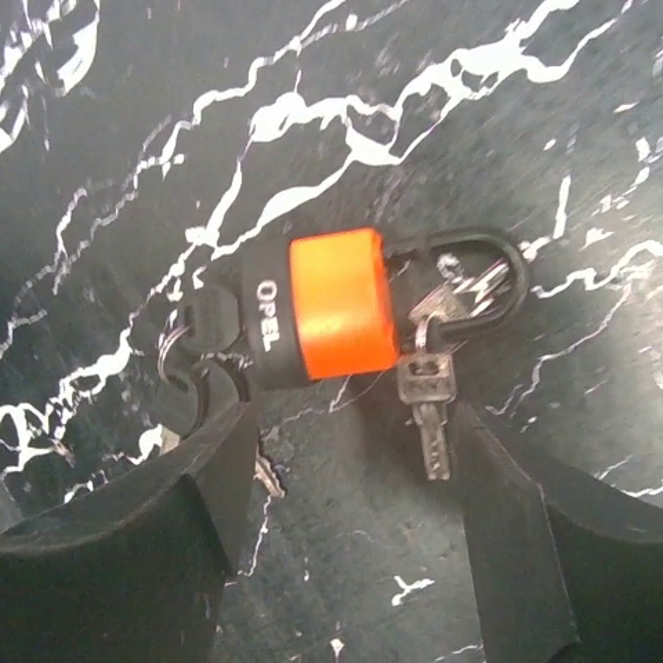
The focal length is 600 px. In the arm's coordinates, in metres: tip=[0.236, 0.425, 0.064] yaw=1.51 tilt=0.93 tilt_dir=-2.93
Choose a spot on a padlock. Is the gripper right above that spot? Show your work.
Padlock: at (319, 316)
Spot straight below the gripper: (399, 398)
Offset right in the picture: about -0.017 m
Offset up in the picture: about 0.025 m
Picture right, in the arm's axes = (cos(yaw), sin(yaw)) = (cos(1.51), sin(1.51)) = (0.061, 0.998)
Picture up, in the arm's axes = (-sin(yaw), cos(yaw)) = (-0.998, 0.061)
Move = offset right * picture right + offset up * picture up = -0.017 * (0.061, 0.998) + 0.025 * (-0.998, 0.061) = (-0.026, -0.015) m
New position = tip + move = (0.236, 0.425) + (-0.026, -0.015) = (0.210, 0.410) m
Length of the move = sqrt((-0.026)^2 + (-0.015)^2) = 0.030 m
Lined up (within 0.02 m)? 0.030 >= 0.02, so no
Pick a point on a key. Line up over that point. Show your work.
Key: at (424, 376)
Spot straight below the gripper: (399, 398)
Offset right in the picture: about 0.009 m
Offset up in the picture: about 0.007 m
Picture right, in the arm's axes = (cos(yaw), sin(yaw)) = (cos(1.51), sin(1.51)) = (0.061, 0.998)
Picture up, in the arm's axes = (-sin(yaw), cos(yaw)) = (-0.998, 0.061)
Move = offset right * picture right + offset up * picture up = 0.009 * (0.061, 0.998) + 0.007 * (-0.998, 0.061) = (-0.006, 0.009) m
New position = tip + move = (0.236, 0.425) + (-0.006, 0.009) = (0.230, 0.434) m
Length of the move = sqrt((-0.006)^2 + 0.009^2) = 0.011 m
Already lined up (within 0.02 m)? 0.011 < 0.02, so yes
